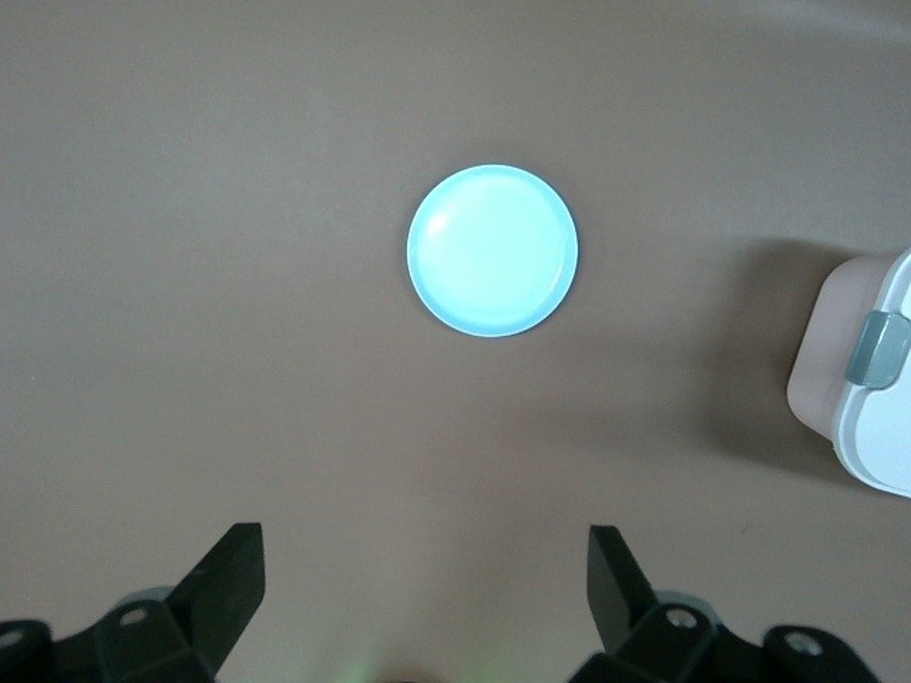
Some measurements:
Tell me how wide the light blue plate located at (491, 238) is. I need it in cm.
Around 18.4 cm
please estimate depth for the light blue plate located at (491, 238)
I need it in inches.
Around 23.9 in
